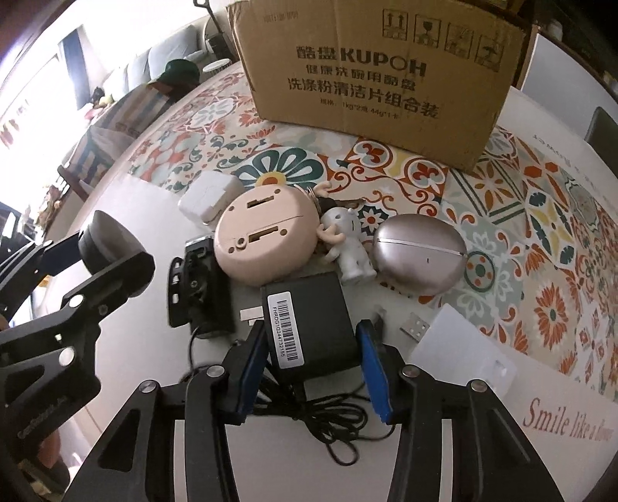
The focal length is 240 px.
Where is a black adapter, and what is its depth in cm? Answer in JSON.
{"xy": [312, 340], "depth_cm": 10.3}
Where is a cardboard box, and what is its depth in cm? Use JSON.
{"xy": [417, 75], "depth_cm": 11.6}
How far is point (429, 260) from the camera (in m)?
0.124
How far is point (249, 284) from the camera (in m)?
0.137
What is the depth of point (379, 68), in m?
0.125
